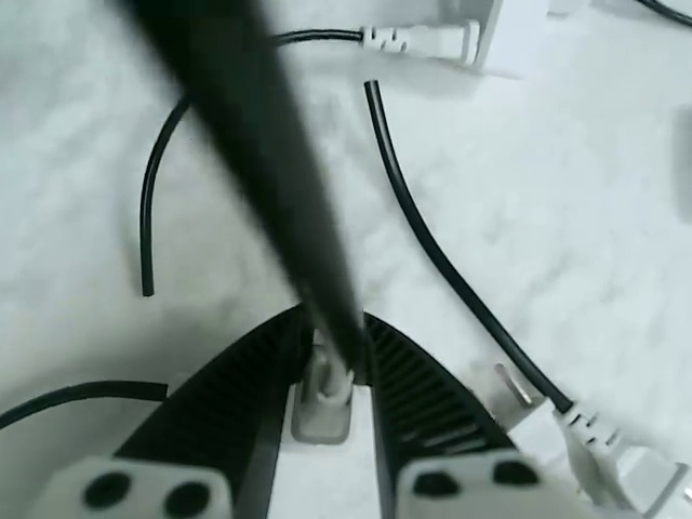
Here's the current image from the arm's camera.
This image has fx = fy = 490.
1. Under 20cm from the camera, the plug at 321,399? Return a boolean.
true
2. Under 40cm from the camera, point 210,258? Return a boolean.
true
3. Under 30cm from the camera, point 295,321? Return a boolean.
true
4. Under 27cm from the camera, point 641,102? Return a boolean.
true
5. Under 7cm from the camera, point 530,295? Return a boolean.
false
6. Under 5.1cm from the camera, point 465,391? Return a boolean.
false
